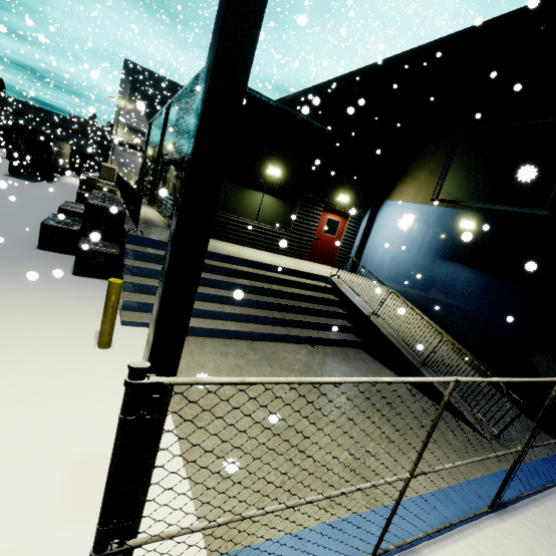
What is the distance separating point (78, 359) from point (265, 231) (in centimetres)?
888

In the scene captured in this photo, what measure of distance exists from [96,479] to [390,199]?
1403cm

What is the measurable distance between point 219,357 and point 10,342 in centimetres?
326

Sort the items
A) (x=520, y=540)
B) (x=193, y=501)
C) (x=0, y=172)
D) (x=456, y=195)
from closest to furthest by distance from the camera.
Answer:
1. (x=193, y=501)
2. (x=520, y=540)
3. (x=456, y=195)
4. (x=0, y=172)

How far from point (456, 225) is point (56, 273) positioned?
11.7 metres

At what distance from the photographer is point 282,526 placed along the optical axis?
10.4 feet

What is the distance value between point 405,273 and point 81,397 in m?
11.7

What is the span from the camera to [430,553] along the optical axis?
11.0 feet

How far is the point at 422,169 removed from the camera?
12996 millimetres

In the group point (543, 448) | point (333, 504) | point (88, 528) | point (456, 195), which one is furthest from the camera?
point (456, 195)

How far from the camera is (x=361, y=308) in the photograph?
32.2ft

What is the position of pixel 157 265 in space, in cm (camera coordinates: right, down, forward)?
(-298, -29, 804)

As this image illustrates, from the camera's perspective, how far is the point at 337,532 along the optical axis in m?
3.28

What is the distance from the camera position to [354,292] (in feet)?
34.0

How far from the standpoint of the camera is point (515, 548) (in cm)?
375

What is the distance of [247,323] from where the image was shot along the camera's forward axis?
8.02m

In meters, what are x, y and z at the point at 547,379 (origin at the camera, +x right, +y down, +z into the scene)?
(3.15, 1.19, 3.63)

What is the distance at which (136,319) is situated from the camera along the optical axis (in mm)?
6423

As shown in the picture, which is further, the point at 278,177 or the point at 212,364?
the point at 278,177

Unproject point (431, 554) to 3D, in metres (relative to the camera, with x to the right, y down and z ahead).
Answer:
(1.69, 3.05, 3.34)

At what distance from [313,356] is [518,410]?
534cm

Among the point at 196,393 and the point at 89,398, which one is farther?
the point at 196,393

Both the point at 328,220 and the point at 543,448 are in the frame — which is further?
the point at 328,220
